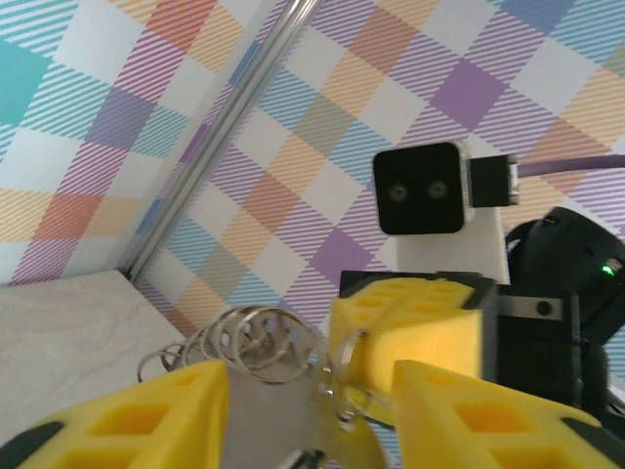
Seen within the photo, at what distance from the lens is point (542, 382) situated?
0.146 metres

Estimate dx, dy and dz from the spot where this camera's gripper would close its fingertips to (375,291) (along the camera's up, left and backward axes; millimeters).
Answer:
(14, -25, -51)

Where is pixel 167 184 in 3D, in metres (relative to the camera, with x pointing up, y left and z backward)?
(0.101, 0.273, -0.750)

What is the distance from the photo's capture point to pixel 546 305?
0.155 meters

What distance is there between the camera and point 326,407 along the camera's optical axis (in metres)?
0.131

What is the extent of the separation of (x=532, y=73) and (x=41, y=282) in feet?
2.801

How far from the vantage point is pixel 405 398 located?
8.4cm

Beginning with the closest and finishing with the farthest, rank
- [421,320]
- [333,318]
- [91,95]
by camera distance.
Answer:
[421,320], [333,318], [91,95]

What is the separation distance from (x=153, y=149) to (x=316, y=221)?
311mm

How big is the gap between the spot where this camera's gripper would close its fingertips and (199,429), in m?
0.029

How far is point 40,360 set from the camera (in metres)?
0.504

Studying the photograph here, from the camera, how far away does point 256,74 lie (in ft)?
2.337

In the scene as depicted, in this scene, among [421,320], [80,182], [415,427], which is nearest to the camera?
[415,427]

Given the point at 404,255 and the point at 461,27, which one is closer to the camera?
the point at 404,255

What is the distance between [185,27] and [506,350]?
1.890ft

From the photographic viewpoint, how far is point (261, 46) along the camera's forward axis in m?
0.699

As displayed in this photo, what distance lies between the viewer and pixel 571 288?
0.205 metres

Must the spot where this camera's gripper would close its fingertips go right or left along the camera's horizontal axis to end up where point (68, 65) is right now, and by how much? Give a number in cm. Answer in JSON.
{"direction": "left", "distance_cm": 28.0}

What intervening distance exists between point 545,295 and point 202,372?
14.4cm

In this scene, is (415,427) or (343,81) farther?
(343,81)

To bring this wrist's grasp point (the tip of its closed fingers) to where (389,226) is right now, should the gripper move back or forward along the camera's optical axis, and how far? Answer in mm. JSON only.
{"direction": "forward", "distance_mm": 91}

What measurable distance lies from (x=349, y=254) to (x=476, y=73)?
36.8 cm

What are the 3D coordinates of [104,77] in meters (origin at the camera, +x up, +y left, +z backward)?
(0.205, 0.261, -0.492)

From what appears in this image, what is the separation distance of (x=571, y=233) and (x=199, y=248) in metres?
0.690

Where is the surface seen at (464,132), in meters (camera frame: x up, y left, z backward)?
(0.171, -0.261, -0.632)

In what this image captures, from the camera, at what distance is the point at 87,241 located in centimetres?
66.7

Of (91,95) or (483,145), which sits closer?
(91,95)
